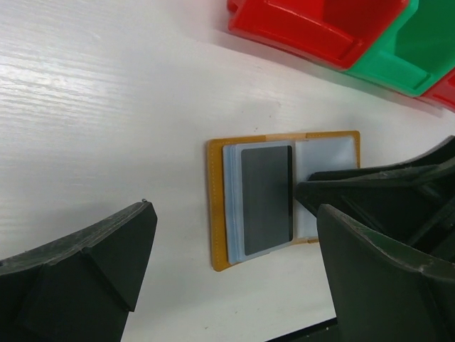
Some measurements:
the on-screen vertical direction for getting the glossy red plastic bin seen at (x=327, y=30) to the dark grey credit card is down
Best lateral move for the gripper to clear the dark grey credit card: left.
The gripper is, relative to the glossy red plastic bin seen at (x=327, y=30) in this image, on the left.
